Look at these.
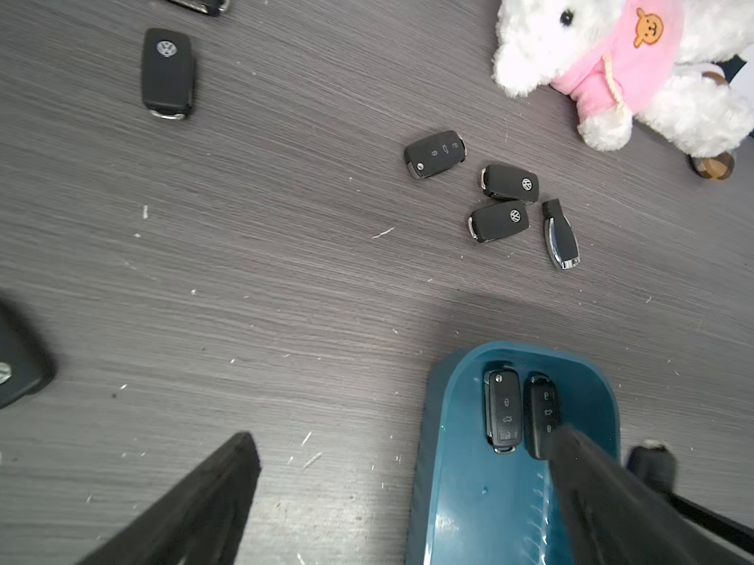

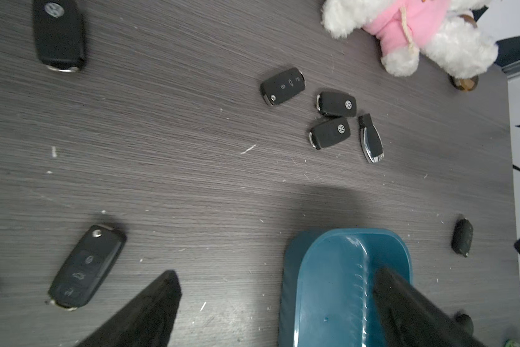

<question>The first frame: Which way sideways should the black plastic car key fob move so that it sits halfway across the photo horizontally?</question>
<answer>left</answer>
